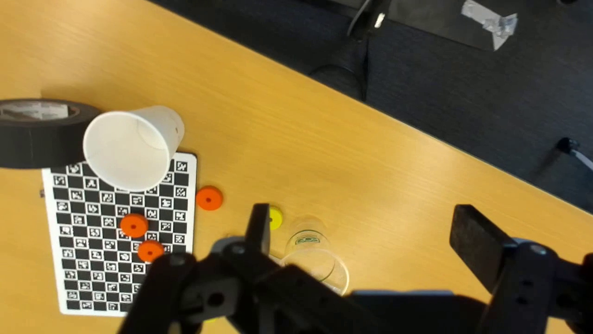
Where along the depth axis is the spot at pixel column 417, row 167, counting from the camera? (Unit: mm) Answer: Roughly 484 millimeters
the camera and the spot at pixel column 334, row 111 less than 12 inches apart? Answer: No
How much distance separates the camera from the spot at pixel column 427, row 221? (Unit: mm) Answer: Roughly 517 millimeters
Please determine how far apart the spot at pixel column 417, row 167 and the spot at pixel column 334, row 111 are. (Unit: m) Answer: Roughly 0.146 meters
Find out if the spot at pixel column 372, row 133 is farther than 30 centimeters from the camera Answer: Yes
